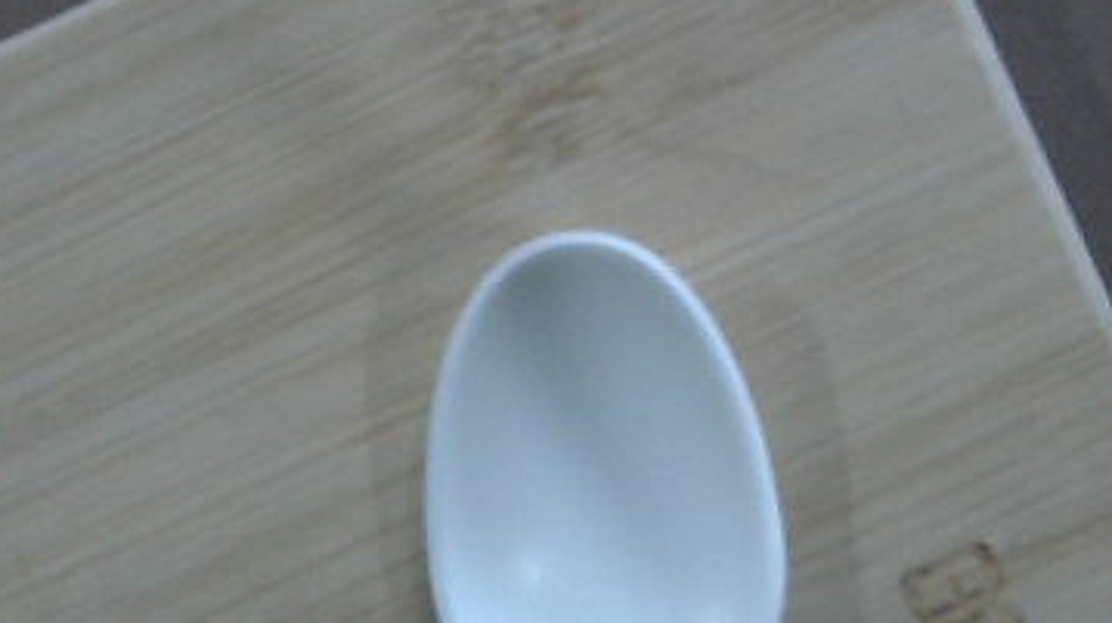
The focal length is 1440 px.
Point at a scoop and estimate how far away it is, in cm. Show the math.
Location: (602, 497)
Edges: (441, 616), (779, 616)
Apparent size = 779 - 441 = 338 px
True size ~ 3.4 cm
Depth = focal length * true size / apparent size = 1440 * 3.4 / 338 = 14.5 cm
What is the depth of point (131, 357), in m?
0.151
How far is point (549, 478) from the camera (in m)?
0.144
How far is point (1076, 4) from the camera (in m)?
0.167
